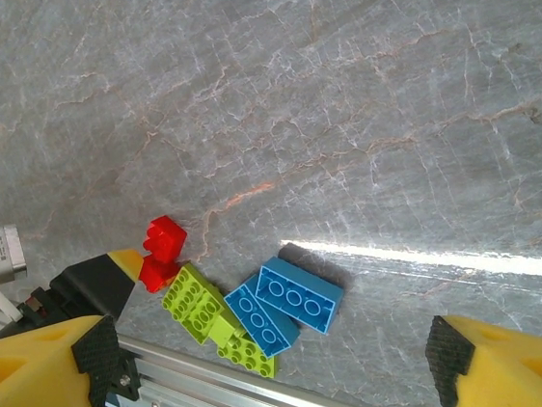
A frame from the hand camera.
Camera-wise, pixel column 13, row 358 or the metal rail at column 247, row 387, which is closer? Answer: Pixel column 13, row 358 is in front.
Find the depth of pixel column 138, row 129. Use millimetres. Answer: Somewhere near 357 millimetres.
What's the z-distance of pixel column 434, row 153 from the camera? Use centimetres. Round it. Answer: Somewhere near 23 centimetres.
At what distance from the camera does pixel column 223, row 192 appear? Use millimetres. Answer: It's roughly 327 millimetres from the lens.
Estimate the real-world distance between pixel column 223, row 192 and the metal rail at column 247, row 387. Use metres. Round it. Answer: It's about 0.20 metres.
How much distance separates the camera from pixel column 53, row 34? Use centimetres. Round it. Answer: Looks like 38 centimetres.
